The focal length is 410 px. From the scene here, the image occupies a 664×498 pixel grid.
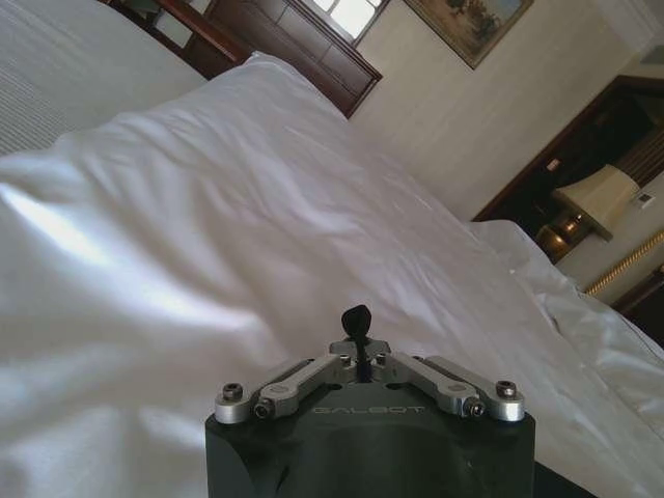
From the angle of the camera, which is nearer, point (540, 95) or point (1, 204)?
point (1, 204)

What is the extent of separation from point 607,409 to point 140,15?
339.0cm

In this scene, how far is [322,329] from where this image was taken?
26.9cm

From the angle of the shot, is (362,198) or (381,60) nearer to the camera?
(362,198)

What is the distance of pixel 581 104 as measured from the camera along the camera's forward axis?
3.38 m

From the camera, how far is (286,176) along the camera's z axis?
1.540ft

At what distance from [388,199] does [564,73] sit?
3.35 m

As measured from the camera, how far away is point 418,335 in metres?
0.39

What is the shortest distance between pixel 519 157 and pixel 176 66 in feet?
10.37

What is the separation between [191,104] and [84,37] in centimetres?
63.6

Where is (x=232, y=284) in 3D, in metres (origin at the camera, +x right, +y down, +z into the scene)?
(-0.059, 0.017, 0.239)

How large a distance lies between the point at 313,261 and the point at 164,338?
166 millimetres

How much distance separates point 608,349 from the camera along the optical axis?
1.00m

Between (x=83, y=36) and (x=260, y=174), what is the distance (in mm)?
749

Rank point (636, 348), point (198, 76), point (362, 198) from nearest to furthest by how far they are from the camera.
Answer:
point (362, 198) → point (636, 348) → point (198, 76)

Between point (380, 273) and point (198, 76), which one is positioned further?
point (198, 76)

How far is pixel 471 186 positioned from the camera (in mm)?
3678

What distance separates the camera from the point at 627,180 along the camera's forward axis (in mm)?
2289

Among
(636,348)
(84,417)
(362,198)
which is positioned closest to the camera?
(84,417)

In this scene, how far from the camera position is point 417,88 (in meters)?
3.29

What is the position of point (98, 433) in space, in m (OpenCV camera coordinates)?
(-0.081, 0.061, 0.139)

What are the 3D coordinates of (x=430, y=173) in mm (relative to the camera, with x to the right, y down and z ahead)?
(841, -724, 3610)

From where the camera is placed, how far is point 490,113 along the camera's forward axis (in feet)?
11.15
